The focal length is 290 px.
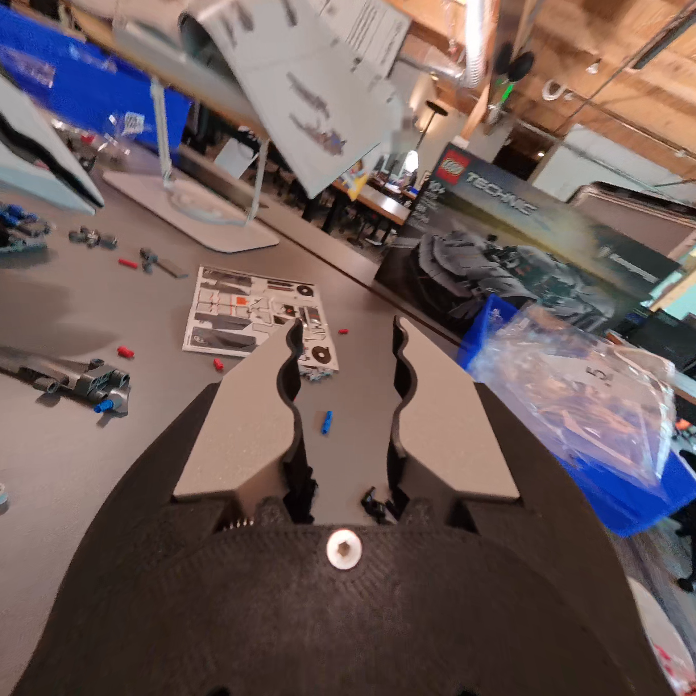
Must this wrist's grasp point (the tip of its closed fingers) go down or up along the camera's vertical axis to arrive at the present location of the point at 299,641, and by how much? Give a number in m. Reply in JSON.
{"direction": "down", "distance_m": 0.055}

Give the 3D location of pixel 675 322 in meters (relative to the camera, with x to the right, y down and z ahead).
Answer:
(2.741, -0.211, 2.444)

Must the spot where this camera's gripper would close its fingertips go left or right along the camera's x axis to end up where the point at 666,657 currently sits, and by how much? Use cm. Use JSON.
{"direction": "right", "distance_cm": 104.1}

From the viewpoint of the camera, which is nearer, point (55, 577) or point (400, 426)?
point (400, 426)

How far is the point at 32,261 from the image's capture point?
0.250 meters

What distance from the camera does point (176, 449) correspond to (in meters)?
0.071

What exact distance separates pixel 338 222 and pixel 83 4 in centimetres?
407.9

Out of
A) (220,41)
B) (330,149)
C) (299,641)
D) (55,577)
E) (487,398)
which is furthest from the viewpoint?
(330,149)

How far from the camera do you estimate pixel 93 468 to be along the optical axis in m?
0.161

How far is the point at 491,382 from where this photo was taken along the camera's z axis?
331 mm

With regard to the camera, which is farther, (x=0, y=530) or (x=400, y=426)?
(x=0, y=530)

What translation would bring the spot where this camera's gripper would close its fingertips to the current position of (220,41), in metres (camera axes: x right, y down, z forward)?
(-0.131, -0.298, 0.146)

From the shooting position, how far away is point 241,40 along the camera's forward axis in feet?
1.041

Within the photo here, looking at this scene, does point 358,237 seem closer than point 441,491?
No

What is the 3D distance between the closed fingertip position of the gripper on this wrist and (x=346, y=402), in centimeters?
15.4

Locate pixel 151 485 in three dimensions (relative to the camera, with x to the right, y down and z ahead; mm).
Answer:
(-42, 30, 63)

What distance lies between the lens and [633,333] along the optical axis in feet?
8.441

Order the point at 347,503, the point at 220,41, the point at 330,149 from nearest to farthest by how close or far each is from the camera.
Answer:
the point at 347,503
the point at 220,41
the point at 330,149

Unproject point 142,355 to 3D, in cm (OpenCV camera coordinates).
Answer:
(-16.1, 0.6, 22.8)

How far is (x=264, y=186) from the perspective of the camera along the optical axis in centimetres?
398.2

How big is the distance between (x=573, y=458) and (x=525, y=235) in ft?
1.137

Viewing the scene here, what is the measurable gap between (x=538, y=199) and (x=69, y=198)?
1.813 feet

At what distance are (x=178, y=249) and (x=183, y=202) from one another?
0.135 m

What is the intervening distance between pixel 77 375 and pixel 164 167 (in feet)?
1.372

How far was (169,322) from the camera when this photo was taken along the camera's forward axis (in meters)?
0.267

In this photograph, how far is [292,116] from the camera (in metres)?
0.361

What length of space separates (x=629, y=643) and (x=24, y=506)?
218mm
